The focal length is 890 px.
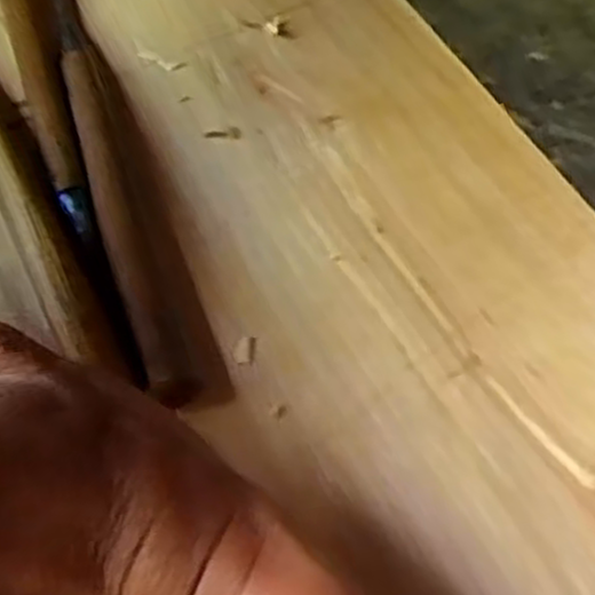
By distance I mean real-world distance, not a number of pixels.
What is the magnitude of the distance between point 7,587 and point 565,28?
1.501 metres

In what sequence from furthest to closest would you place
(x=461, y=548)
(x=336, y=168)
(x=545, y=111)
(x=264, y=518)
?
(x=545, y=111)
(x=336, y=168)
(x=461, y=548)
(x=264, y=518)

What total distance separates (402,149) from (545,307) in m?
0.087

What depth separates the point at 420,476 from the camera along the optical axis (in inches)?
10.90

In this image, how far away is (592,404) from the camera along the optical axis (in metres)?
0.290

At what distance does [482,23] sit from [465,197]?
3.946 feet

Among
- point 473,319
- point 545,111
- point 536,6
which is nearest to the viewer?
point 473,319

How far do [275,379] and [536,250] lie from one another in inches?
4.24

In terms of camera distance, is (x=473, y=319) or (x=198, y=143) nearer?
(x=473, y=319)

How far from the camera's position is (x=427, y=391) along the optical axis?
0.962 ft

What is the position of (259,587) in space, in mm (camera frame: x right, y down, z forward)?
(-8, 62, 190)

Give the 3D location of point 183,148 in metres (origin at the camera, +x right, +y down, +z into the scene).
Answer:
(-0.045, -0.059, 0.350)

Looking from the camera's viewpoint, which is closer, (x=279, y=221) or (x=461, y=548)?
(x=461, y=548)

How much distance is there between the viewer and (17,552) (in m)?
0.170

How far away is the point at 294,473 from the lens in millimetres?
278

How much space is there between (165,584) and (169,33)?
272 millimetres

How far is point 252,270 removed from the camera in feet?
1.047

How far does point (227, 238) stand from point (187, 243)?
1.5 centimetres

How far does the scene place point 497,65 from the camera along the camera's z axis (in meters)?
1.375

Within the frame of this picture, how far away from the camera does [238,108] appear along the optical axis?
1.204 feet

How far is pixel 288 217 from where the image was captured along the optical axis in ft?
1.100

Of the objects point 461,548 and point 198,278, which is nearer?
point 461,548

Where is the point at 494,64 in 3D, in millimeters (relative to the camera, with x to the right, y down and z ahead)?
(303, -357, 1378)
